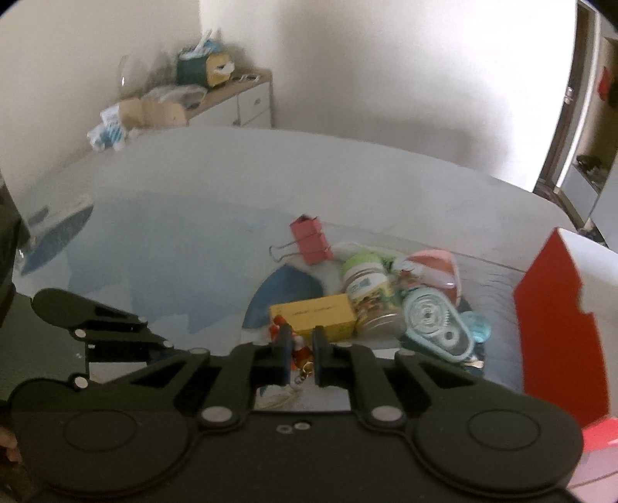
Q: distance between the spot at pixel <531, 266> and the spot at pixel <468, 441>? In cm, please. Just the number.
31.0

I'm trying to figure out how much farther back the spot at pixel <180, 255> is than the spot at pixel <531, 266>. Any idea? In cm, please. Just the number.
8.2

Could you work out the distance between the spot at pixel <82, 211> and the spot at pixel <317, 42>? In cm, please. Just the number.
103.3

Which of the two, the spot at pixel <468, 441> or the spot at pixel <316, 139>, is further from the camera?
spot at pixel <316, 139>

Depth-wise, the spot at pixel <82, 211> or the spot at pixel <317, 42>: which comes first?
spot at pixel <82, 211>

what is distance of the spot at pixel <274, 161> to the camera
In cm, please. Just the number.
49.5

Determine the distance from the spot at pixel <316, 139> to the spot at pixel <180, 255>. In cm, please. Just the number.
38.6

